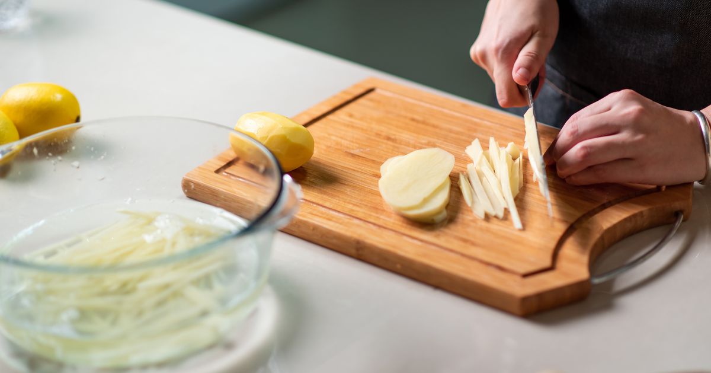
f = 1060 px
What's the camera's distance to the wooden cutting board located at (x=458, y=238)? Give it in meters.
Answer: 1.02
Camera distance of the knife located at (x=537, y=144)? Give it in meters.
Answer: 1.07
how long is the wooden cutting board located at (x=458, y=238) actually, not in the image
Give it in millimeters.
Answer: 500
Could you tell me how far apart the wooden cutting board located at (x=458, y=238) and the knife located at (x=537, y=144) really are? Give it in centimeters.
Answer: 13
